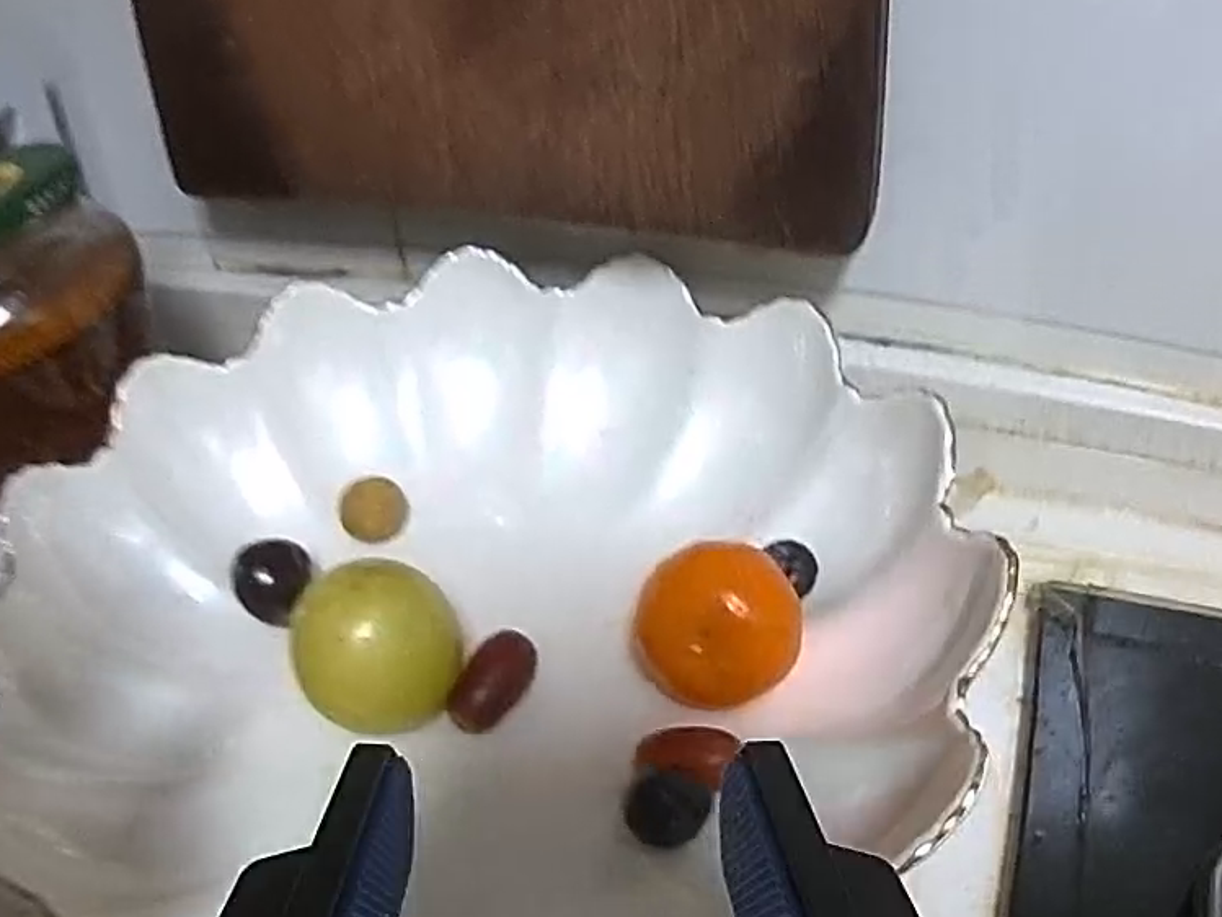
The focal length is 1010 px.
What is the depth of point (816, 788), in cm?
23.8
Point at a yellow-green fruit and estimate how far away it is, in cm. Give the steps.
Location: (374, 640)
Edges: (348, 564), (403, 730)
Apparent span = sqrt((403 - 348)**2 + (730 - 564)**2) = 175 px
Real span ~ 4.7 cm
Distance = focal length * real span / apparent span = 1010 * 4.7 / 175 = 27.1 cm
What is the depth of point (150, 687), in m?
0.29
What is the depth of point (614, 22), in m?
0.27
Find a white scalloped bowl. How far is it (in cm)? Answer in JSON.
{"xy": [601, 426], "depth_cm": 35.3}
